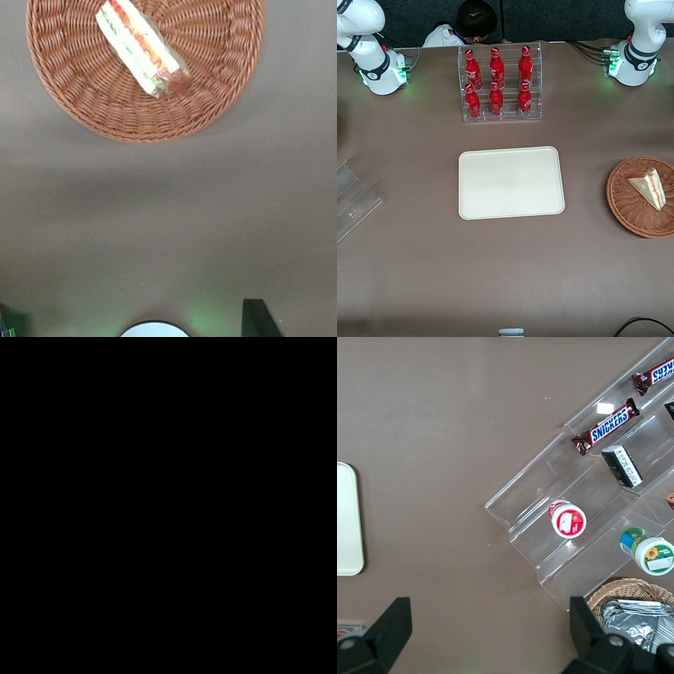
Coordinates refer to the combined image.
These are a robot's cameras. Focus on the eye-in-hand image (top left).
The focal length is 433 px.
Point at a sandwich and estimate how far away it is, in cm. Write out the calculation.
Pixel: (142, 45)
Opposite edges: (103, 2), (178, 93)
Size in pixels = sqrt((178 - 103)**2 + (93 - 2)**2) = 118 px
Physical size ~ 14.5 cm
Depth = focal length * physical size / size in pixels = 433 * 14.5 / 118 = 53.2 cm
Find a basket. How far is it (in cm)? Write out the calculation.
Pixel: (71, 61)
Opposite edges: (26, 18), (263, 18)
Size in pixels = 263 - 26 = 237 px
Physical size ~ 29.3 cm
Depth = focal length * physical size / size in pixels = 433 * 29.3 / 237 = 53.5 cm
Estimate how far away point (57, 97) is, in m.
0.570
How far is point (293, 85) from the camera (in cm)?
60.6
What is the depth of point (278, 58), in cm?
59.4
